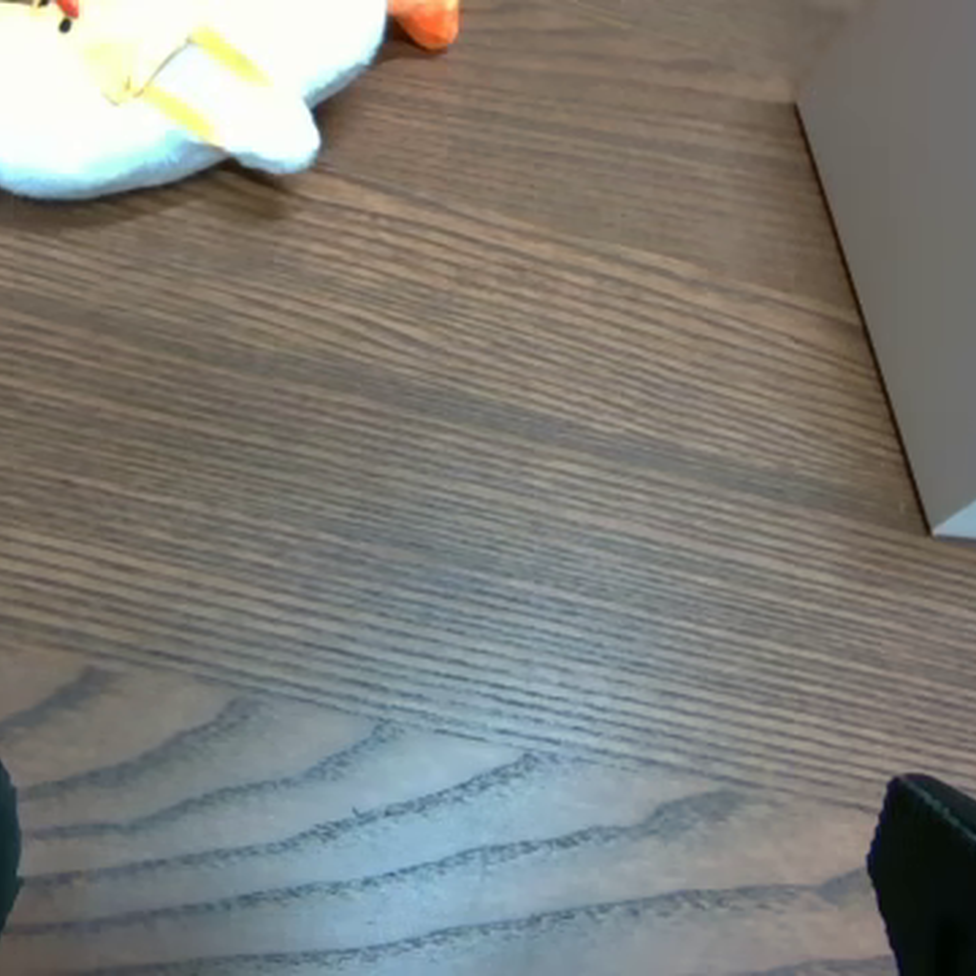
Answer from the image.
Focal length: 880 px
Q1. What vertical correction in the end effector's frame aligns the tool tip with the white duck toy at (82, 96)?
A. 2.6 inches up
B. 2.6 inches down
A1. A. 2.6 inches up

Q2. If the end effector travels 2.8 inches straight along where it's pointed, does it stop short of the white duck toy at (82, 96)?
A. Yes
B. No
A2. A. Yes

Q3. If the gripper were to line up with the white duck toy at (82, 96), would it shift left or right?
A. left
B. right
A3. A. left

